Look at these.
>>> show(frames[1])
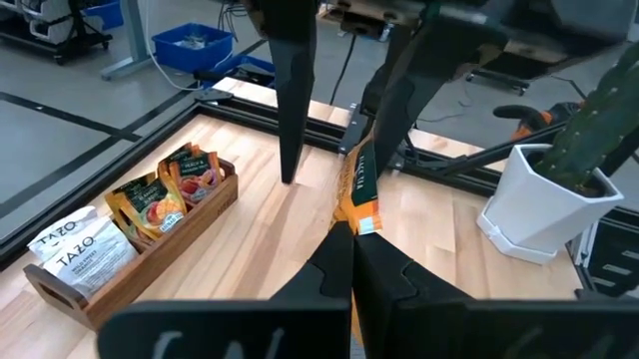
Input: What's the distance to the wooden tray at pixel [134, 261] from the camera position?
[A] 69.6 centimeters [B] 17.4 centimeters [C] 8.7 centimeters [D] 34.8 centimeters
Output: [D]
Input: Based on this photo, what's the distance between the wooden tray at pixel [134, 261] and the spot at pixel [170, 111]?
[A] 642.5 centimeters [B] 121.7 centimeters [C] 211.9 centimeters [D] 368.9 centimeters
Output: [C]
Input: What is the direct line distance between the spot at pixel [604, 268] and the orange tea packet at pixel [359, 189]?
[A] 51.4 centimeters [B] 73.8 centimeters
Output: [B]
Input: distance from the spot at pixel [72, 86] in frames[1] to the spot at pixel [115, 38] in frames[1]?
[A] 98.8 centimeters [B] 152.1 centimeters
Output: [A]
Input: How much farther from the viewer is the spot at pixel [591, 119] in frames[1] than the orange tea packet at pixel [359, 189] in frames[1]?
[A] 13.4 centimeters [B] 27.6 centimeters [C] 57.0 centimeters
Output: [B]
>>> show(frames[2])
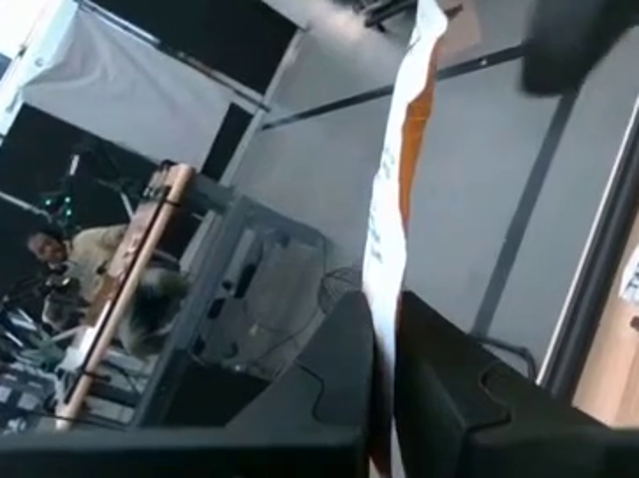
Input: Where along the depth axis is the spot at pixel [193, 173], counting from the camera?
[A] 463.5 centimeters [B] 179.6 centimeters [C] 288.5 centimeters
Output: [C]
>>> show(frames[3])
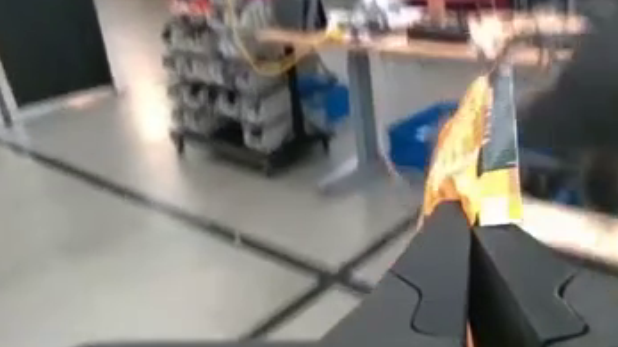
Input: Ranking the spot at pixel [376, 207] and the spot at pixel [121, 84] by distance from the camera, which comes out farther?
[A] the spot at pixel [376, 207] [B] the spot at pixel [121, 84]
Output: [B]
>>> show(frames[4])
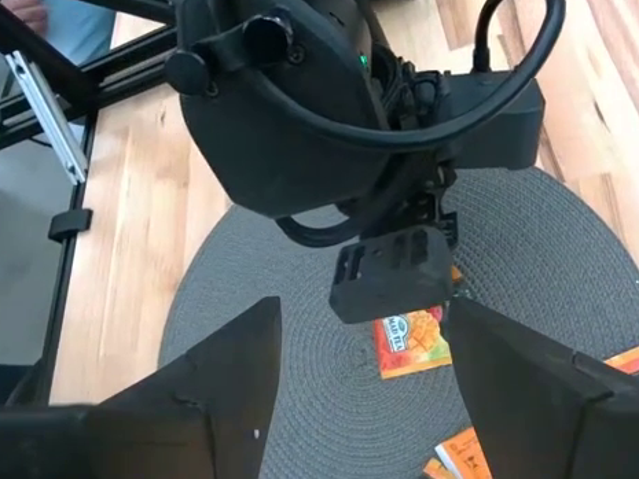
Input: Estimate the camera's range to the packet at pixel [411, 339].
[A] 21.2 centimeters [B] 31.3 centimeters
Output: [B]
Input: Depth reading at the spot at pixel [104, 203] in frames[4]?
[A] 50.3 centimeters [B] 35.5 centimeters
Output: [A]
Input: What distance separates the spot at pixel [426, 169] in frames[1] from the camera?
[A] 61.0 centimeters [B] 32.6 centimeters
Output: [A]
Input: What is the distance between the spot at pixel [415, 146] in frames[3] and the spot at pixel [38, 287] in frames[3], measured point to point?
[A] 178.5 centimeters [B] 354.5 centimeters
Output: [A]
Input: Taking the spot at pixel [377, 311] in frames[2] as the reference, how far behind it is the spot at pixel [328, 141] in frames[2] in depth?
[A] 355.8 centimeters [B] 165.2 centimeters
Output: [A]
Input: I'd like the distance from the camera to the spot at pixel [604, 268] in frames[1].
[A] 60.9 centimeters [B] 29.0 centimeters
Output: [A]
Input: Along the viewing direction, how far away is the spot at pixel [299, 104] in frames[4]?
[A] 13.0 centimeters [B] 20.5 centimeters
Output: [A]
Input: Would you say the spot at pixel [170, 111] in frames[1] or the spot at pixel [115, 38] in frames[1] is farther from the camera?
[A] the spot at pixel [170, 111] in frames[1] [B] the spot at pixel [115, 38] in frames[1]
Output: [B]
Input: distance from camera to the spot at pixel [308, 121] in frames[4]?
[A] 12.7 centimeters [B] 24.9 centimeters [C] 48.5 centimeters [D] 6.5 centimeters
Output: [A]
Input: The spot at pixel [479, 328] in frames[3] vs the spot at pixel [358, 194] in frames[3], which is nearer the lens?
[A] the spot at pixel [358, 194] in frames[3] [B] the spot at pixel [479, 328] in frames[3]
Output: [B]
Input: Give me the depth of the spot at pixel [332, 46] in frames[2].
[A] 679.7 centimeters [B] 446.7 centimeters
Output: [B]
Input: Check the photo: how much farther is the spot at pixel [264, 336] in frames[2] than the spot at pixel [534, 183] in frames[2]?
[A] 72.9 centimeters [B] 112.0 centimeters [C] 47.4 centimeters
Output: [B]
